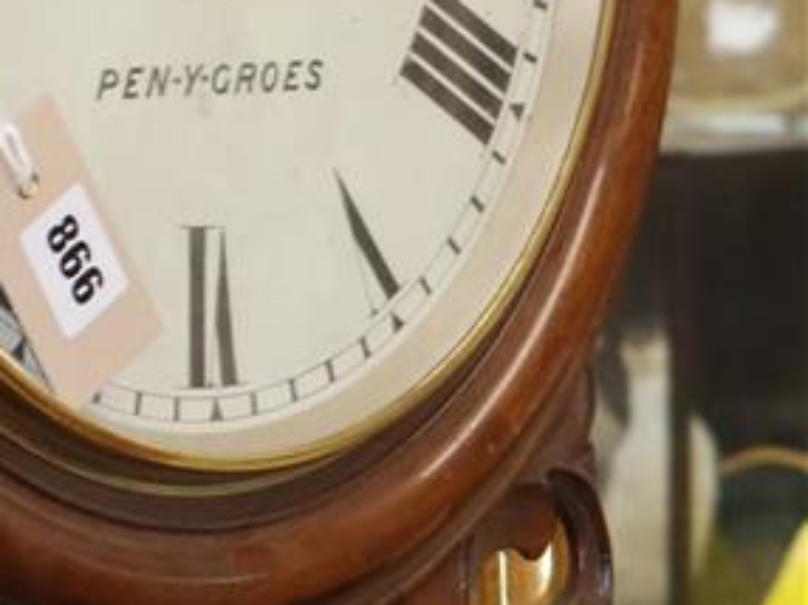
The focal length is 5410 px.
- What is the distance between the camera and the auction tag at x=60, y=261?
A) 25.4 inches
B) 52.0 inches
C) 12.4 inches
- B)
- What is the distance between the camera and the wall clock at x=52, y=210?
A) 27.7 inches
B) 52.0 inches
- B)
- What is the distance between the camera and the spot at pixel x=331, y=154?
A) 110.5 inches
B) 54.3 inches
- B)
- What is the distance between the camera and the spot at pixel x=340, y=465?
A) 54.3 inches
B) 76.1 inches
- A)
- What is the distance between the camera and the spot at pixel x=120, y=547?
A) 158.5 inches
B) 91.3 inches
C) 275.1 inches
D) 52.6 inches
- D)
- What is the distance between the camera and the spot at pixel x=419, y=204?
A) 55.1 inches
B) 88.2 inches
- A)
